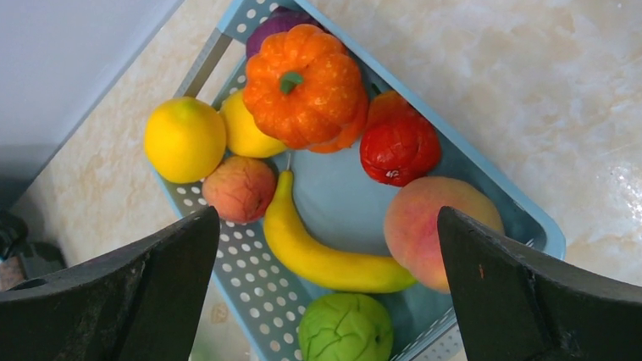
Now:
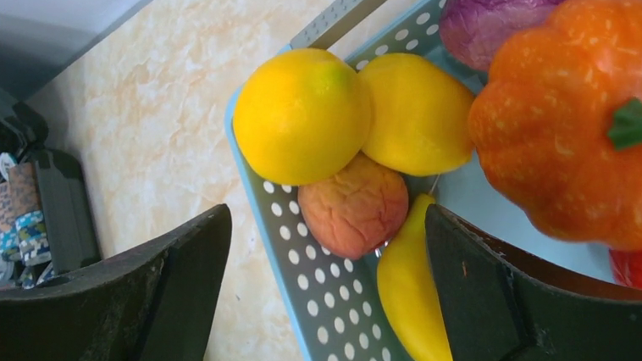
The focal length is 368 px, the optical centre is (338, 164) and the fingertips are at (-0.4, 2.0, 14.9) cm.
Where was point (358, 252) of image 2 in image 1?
[242, 213]
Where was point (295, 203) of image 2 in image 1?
[202, 198]
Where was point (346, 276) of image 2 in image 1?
[248, 239]
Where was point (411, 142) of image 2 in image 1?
[253, 137]
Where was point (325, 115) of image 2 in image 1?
[191, 129]
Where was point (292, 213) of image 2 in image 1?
[201, 204]
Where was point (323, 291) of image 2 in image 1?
[228, 245]
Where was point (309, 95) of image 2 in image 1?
[177, 119]
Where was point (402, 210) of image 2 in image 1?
[265, 180]
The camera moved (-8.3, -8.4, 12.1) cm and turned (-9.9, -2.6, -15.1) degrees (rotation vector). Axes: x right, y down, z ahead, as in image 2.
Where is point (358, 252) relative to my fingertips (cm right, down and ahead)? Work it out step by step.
In image 1: (242, 213)
Lens distortion: small
With the camera's turn undone = (242, 213) rotated by (9.9, 2.6, 15.1) degrees = (259, 126)
Parallax in y = 126 − 252 = -126 px
Pixels from centre = 126 − 164 = -38 px
Depth = (focal length × move down − pixels from centre × move ahead) ÷ parallax = (368 × (-8.4) − (-38) × 12.1) ÷ (-126) = (-3091.2 − (-459.8)) ÷ (-126) = -2631.4 ÷ (-126) = 20.9 cm
Right of the camera = (x − centre x) × depth ÷ focal length = (358 − 338) × 20.9 ÷ 368 = 1.1 cm
Down from the camera = (y − centre y) × depth ÷ focal length = (252 − 164) × 20.9 ÷ 368 = 5.0 cm
From the fingertips = (right, down, depth) − fingertips = (1.1, 5.0, 20.9) − (-0.4, 2.0, 14.9) = (1.5, 3.0, 6.0) cm
Is that point where the fingertips would close? no
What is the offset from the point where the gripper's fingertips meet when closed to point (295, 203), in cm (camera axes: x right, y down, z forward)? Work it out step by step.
In image 1: (202, 198)
Lens distortion: small
With the camera's turn undone = (202, 198) rotated by (9.9, 2.6, 15.1) degrees = (224, 101)
Parallax in y = 101 − 203 = -102 px
Pixels from centre = 101 − 164 = -63 px
Depth = (focal length × move down − pixels from centre × move ahead) ÷ parallax = (368 × (-8.4) − (-63) × 12.1) ÷ (-102) = (-3091.2 − (-762.3)) ÷ (-102) = -2328.9 ÷ (-102) = 22.8 cm
Right of the camera = (x − centre x) × depth ÷ focal length = (295 − 338) × 22.8 ÷ 368 = -2.7 cm
Down from the camera = (y − centre y) × depth ÷ focal length = (203 − 164) × 22.8 ÷ 368 = 2.4 cm
From the fingertips = (right, down, depth) − fingertips = (-2.7, 2.4, 22.8) − (-0.4, 2.0, 14.9) = (-2.3, 0.4, 7.9) cm
Is that point where the fingertips would close? no
